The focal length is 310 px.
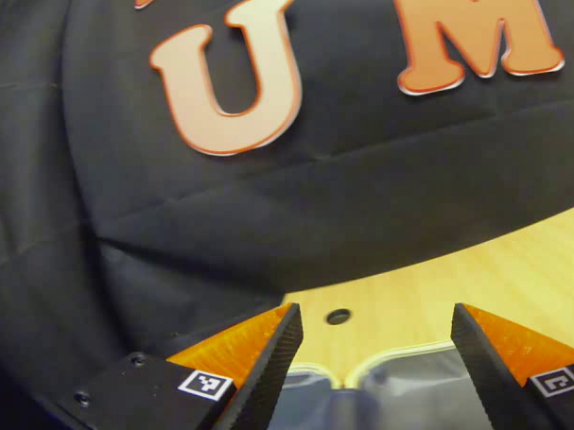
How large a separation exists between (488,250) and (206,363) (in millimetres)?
697

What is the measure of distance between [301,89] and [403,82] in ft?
0.653

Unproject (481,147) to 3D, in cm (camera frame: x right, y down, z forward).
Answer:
(39.4, -15.3, 51.1)

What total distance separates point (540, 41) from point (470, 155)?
35.3 centimetres

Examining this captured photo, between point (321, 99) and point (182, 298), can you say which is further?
point (182, 298)

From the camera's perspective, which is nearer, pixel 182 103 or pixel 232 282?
pixel 182 103

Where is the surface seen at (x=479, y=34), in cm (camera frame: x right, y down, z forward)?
(35.3, -40.3, 40.0)

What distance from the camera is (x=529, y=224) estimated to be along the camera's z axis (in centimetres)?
57.0

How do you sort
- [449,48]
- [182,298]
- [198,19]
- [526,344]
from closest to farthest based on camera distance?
[526,344]
[449,48]
[198,19]
[182,298]

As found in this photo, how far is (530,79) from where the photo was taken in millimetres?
418

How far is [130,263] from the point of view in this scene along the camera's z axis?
72.2cm

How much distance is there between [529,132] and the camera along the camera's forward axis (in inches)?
18.59

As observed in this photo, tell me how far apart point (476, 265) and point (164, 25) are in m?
0.970

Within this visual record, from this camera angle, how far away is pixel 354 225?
640 millimetres

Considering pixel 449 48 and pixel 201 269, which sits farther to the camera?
pixel 201 269

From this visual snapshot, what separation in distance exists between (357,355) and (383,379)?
14.7 centimetres

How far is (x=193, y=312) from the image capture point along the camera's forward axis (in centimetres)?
75.3

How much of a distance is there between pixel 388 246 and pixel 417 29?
1.743 feet

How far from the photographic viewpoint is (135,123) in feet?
2.141

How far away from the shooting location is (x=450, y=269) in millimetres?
600

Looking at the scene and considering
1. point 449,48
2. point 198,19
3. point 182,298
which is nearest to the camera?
point 449,48

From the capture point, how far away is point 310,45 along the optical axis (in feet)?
1.650

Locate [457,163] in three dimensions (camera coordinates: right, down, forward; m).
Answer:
(0.344, -0.115, 0.537)
